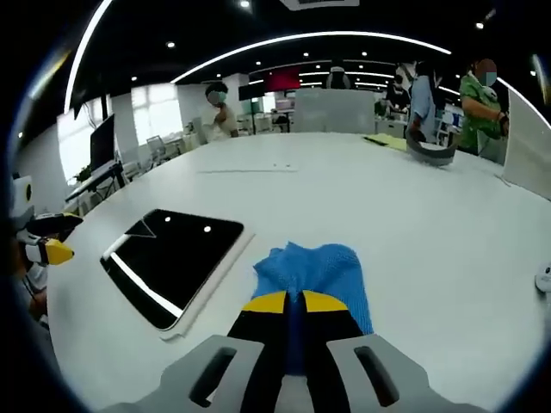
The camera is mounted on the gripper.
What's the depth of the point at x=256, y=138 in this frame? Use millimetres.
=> 967 millimetres.
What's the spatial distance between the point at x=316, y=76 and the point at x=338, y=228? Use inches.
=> 243.3 inches.
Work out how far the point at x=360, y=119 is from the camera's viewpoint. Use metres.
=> 0.879 metres.
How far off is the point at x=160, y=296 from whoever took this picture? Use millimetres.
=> 167 millimetres.
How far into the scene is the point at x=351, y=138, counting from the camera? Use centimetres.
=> 78.6 centimetres.
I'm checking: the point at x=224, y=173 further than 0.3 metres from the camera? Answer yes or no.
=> Yes.
